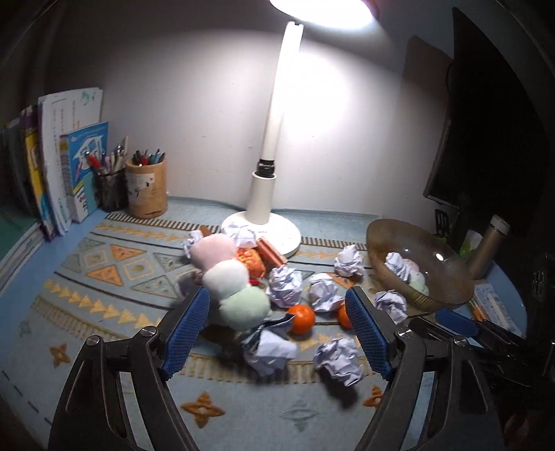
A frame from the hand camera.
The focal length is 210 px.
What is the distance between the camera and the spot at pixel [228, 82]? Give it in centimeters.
About 35.1 cm.

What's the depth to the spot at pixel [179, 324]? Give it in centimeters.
It's about 7.9 cm away.

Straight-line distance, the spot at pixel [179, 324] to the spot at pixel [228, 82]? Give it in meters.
About 0.442 m apart.

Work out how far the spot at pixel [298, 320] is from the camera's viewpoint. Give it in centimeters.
Looks like 24.2 cm.

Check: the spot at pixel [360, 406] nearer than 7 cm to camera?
Nope.

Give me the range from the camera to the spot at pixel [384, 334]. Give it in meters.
It's 0.072 m away.

